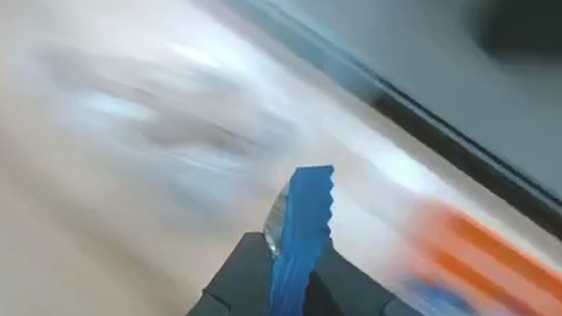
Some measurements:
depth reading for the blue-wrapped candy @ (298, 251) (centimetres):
9.1
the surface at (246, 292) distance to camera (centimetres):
7.4
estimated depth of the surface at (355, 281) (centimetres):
8.1
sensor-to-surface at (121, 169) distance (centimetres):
28.1
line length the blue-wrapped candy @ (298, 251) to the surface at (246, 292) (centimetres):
1.9
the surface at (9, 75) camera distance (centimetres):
30.6
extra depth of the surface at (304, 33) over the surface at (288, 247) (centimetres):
30.7
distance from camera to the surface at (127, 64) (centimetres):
34.3
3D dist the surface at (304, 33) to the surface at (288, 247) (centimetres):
33.2
